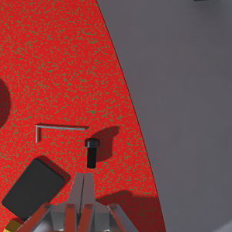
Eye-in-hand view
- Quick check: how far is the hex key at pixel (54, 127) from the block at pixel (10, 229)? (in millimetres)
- 236 millimetres.
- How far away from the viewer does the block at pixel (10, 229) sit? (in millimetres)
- 261 millimetres.
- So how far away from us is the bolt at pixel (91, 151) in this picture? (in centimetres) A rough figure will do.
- 28 centimetres.
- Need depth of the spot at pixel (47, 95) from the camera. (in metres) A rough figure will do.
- 0.28 metres.
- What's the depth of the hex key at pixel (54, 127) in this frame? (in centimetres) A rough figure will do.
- 28 centimetres.
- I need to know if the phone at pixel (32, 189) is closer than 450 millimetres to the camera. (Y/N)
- Y.
